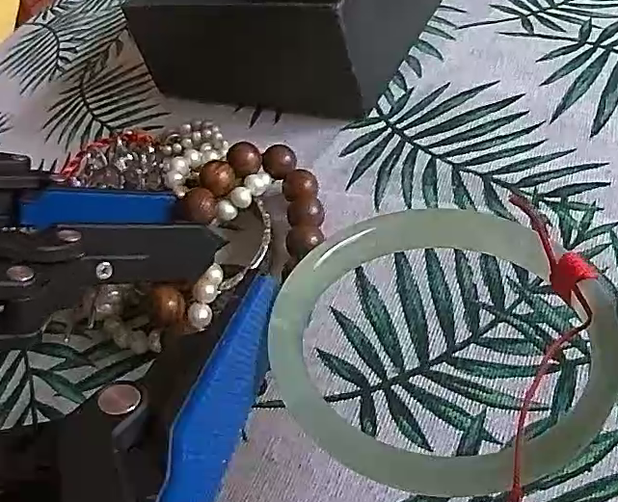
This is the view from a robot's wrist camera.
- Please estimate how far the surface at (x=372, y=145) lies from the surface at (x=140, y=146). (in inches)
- 4.2 in
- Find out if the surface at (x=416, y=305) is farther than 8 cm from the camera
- yes
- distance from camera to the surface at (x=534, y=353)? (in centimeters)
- 16.1 cm
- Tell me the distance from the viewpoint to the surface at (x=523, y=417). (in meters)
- 0.150 m
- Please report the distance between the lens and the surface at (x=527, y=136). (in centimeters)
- 21.5 cm
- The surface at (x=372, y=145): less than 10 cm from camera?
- no
